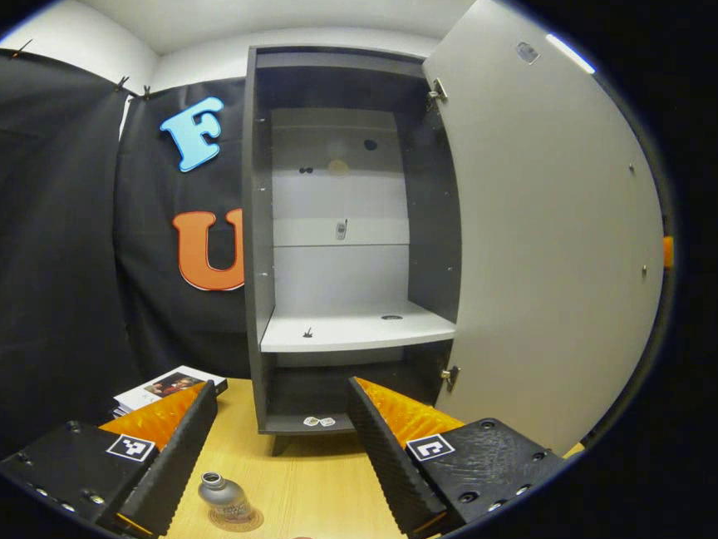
**State how much farther from the camera the point at <149, 213> is than the point at <477, 379>.**
32.5 centimetres

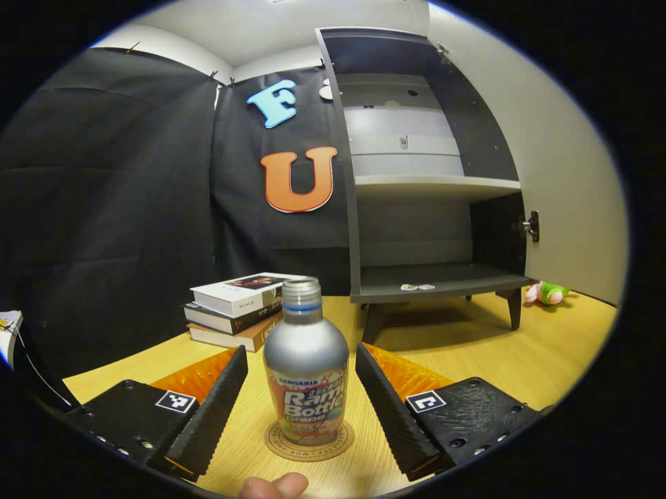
**State how much farther from the camera the point at <266, 205> is than the point at <327, 368>.**
69.6 centimetres

